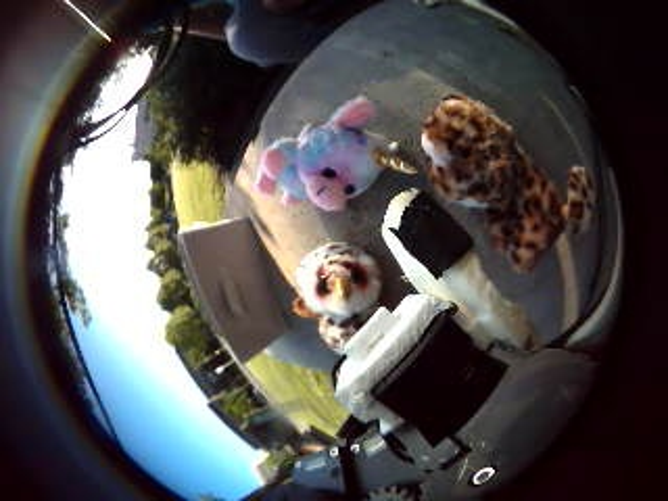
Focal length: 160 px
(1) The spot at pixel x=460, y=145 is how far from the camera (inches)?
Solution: It's about 2.6 inches away.
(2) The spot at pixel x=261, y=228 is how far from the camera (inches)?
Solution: It's about 13.1 inches away.
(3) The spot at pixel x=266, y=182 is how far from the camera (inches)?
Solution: It's about 6.6 inches away.
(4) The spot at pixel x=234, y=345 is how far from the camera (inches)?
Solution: It's about 11.0 inches away.
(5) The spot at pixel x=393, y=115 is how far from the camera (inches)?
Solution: It's about 5.2 inches away.
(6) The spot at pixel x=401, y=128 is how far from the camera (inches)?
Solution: It's about 5.2 inches away.
